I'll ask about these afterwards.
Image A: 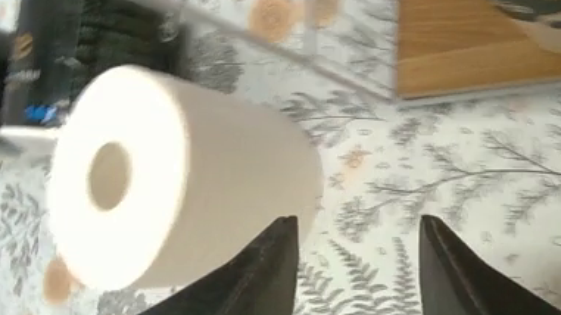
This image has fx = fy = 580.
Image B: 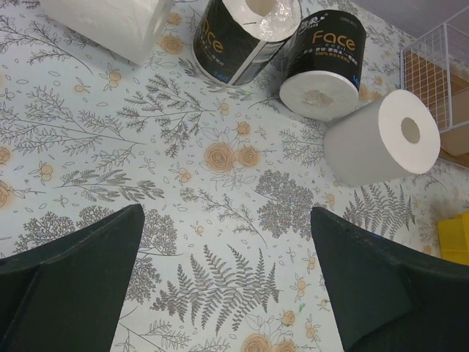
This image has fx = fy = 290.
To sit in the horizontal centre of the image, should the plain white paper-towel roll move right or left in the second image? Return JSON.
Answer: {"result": "left"}
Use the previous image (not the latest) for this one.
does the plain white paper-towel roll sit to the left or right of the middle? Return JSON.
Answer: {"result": "left"}
